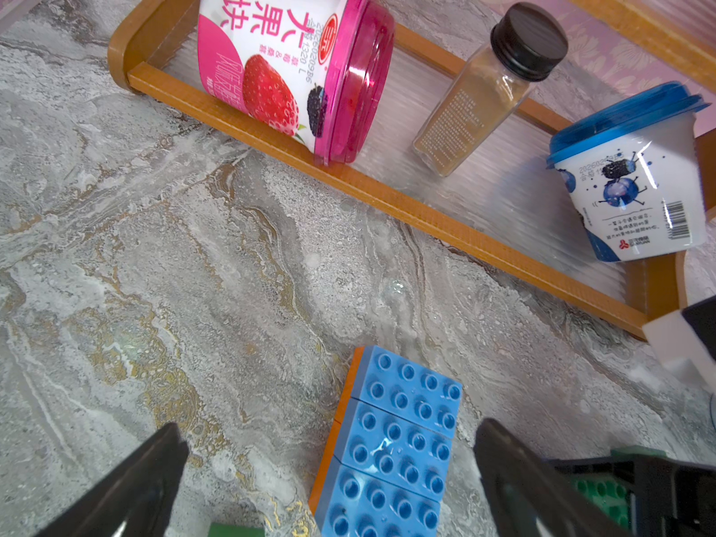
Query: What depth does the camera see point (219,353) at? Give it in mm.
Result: From where the picture was taken, point (219,353) is about 192 mm away.
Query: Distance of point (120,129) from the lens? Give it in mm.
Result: The z-distance from the camera to point (120,129) is 207 mm.
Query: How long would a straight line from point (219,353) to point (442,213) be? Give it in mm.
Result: Measured point to point, point (219,353) and point (442,213) are 196 mm apart.
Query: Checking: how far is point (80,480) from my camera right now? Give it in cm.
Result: Looking through the camera, point (80,480) is about 15.3 cm away.
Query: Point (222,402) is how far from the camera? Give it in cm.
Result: Seen from the camera, point (222,402) lies at a depth of 18.6 cm.
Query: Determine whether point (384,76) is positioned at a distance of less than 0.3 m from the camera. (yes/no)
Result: Yes.
